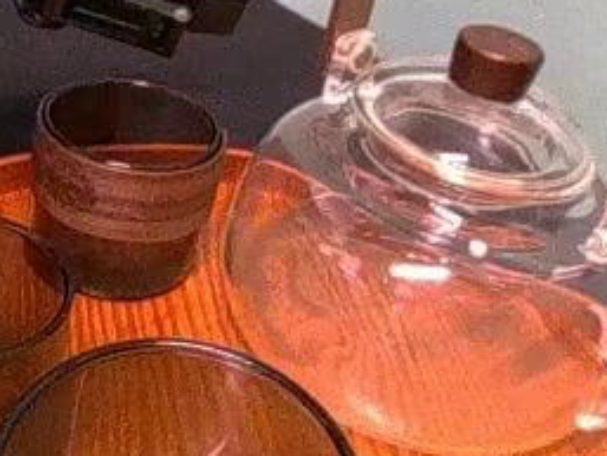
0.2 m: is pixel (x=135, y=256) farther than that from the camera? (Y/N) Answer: Y.
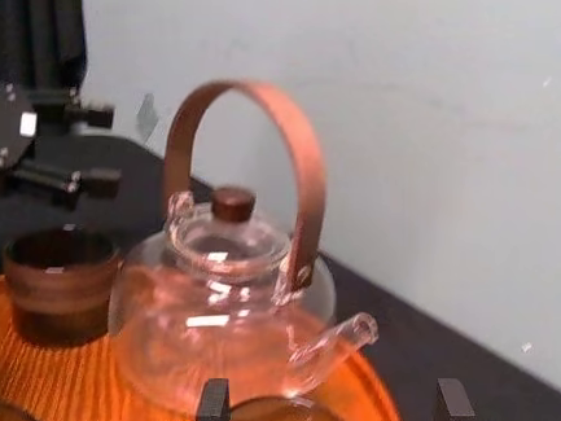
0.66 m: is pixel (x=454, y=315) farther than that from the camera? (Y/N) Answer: N.
